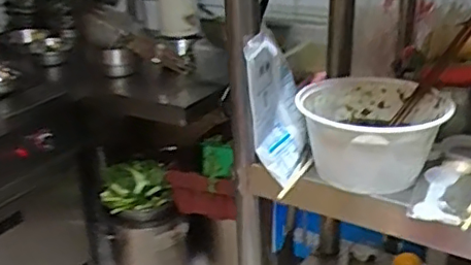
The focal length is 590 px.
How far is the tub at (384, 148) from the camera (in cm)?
66.3
